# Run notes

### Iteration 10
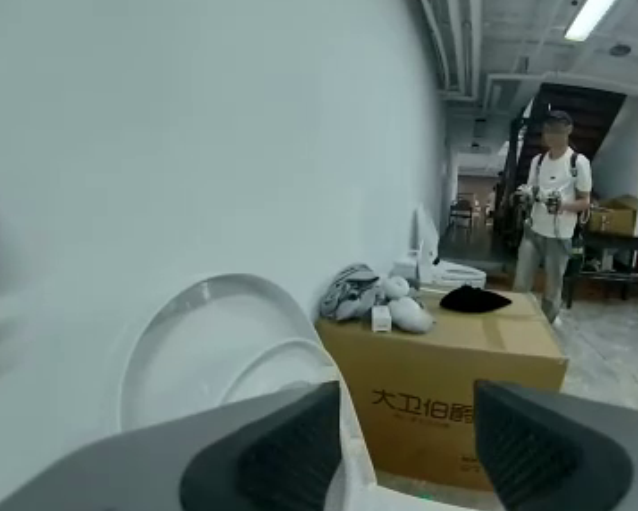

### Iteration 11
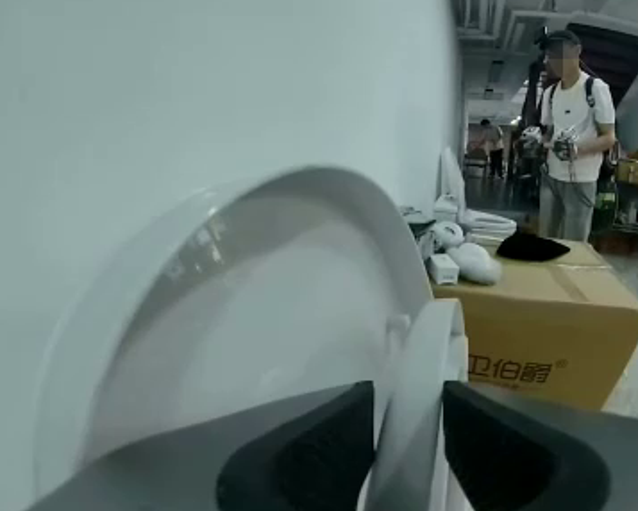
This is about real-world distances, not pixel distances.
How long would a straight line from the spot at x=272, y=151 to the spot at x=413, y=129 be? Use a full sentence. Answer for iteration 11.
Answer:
The actual distance between the spot at x=272, y=151 and the spot at x=413, y=129 is close to 0.98 m.

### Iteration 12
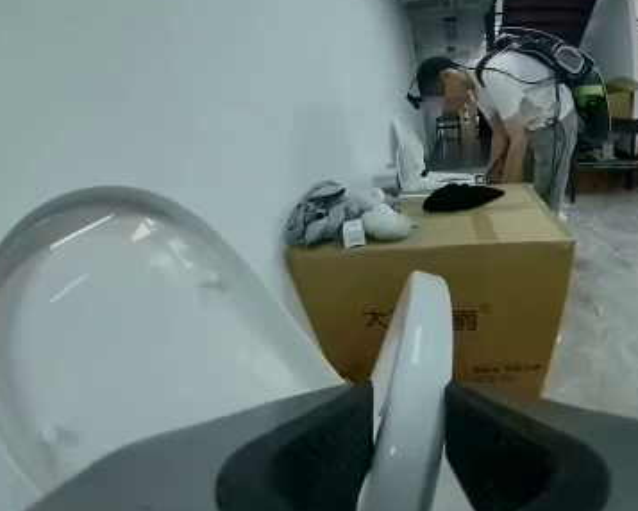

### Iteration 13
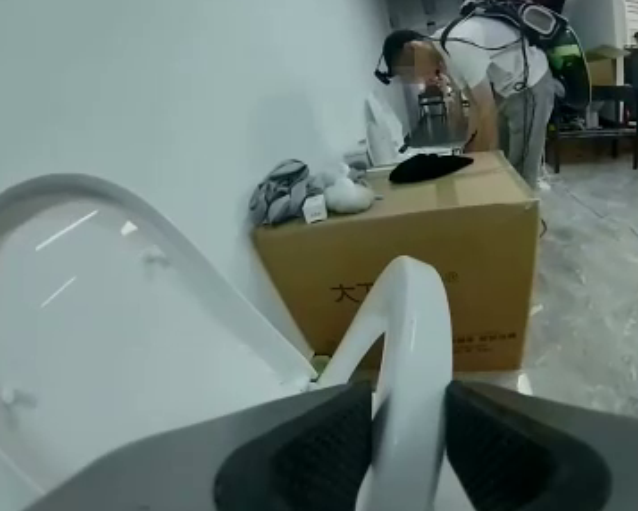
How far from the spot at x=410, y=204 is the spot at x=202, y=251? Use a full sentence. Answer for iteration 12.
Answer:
The estimated distance from the spot at x=410, y=204 to the spot at x=202, y=251 is 0.83 m.

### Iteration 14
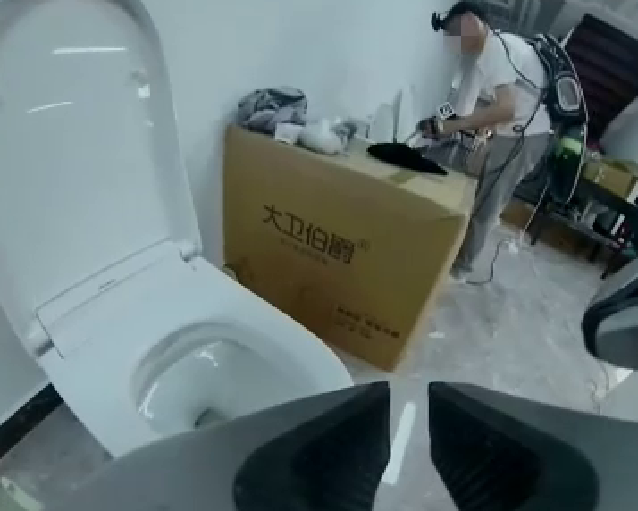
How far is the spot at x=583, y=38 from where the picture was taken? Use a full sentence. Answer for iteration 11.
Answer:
The spot at x=583, y=38 appears at a camera distance of 1.82 m.
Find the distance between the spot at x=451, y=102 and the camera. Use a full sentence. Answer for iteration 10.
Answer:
The spot at x=451, y=102 appears at a camera distance of 3.92 m.
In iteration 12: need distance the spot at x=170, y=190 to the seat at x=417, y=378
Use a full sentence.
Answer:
Measured point to point, the spot at x=170, y=190 and the seat at x=417, y=378 are 0.64 m apart.
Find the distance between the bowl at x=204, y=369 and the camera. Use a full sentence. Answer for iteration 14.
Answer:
The camera sees the bowl at x=204, y=369 at a depth of 0.63 m.
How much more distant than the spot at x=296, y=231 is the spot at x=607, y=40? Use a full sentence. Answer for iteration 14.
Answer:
The depth of the spot at x=607, y=40 exceeds that of the spot at x=296, y=231 by 0.66 m.
